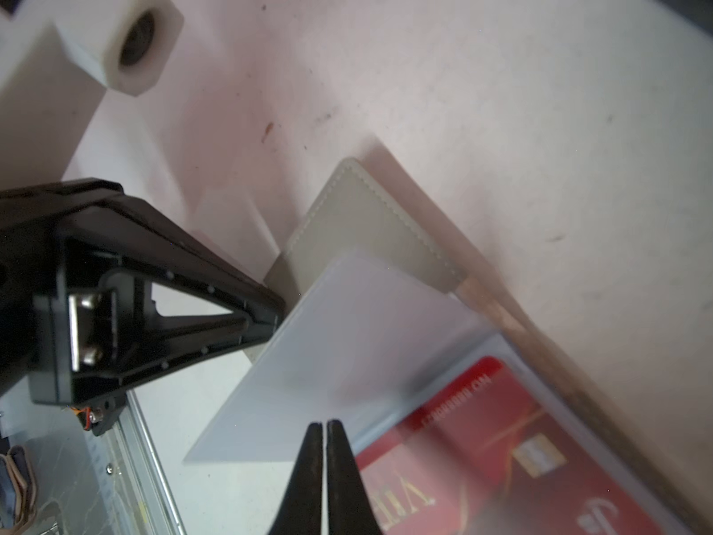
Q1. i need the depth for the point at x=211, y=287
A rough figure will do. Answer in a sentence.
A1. The camera is 4 inches from the point at x=211, y=287.

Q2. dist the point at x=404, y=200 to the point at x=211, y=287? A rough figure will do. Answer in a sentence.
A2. It comes to 3 inches.

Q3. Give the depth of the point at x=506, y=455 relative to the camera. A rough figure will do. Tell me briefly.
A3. Around 4 inches.

